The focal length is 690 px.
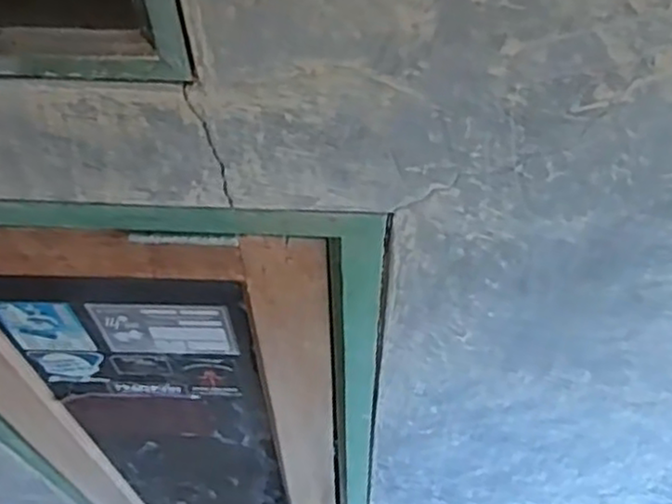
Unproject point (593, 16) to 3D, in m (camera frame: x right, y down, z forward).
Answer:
(0.127, -0.116, 0.343)

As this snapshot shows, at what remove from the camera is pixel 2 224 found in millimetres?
508

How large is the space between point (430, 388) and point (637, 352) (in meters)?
0.195

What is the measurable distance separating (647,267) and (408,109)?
9.35 inches

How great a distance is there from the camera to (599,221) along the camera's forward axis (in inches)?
18.47

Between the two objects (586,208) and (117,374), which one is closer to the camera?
(586,208)

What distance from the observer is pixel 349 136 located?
416 mm

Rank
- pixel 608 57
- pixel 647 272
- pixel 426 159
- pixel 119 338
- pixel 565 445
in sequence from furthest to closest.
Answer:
pixel 565 445, pixel 119 338, pixel 647 272, pixel 426 159, pixel 608 57

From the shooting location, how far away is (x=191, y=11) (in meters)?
0.351

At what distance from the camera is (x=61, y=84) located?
393 millimetres

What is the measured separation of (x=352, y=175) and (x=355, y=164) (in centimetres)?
1.1

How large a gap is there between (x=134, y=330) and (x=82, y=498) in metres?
0.581

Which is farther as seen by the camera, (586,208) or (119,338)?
(119,338)

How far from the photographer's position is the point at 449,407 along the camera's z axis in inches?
28.59

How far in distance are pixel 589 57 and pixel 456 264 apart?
0.196m

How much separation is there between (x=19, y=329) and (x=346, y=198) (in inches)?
15.02

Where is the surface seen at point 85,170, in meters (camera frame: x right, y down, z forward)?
(-0.162, -0.053, 0.451)

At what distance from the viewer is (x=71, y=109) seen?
0.408 m

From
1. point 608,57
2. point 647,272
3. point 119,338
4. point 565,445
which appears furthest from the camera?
point 565,445

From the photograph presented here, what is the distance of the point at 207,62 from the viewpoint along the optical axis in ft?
1.230

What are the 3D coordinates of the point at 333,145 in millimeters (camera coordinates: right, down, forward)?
(-1, -65, 421)

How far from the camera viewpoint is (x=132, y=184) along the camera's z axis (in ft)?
1.510

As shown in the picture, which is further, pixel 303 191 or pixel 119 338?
pixel 119 338
